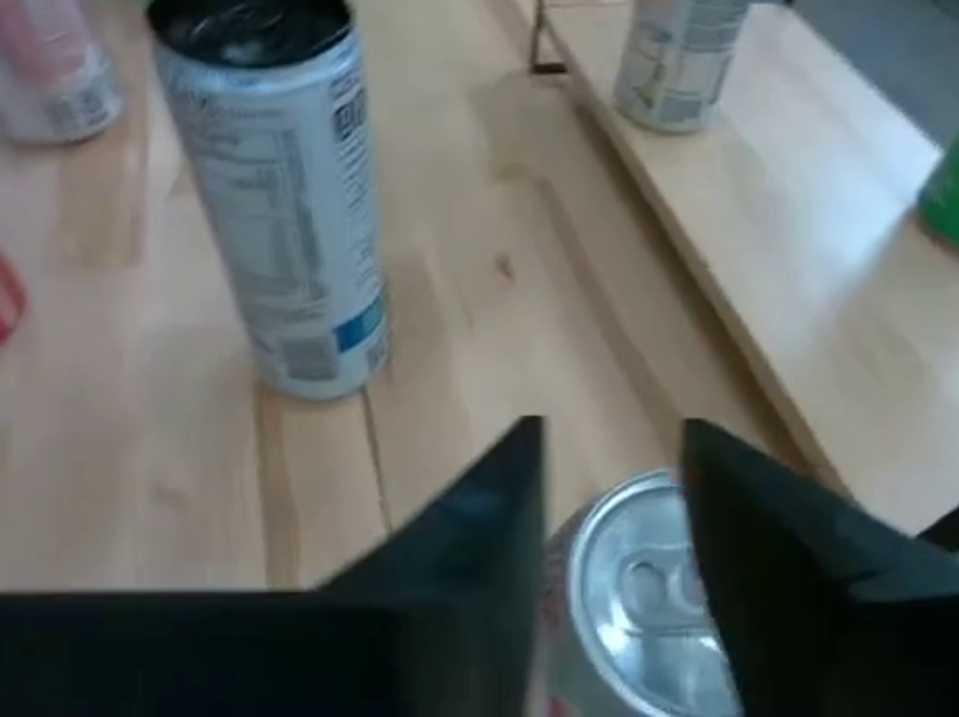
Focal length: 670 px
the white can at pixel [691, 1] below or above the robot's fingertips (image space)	above
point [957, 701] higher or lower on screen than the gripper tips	lower
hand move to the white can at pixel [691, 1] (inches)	right 1.8, up 3.7, forward 10.0
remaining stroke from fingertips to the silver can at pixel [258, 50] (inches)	3.9
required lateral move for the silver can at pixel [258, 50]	left
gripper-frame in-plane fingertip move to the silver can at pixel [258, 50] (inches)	left 3.7, up 2.6
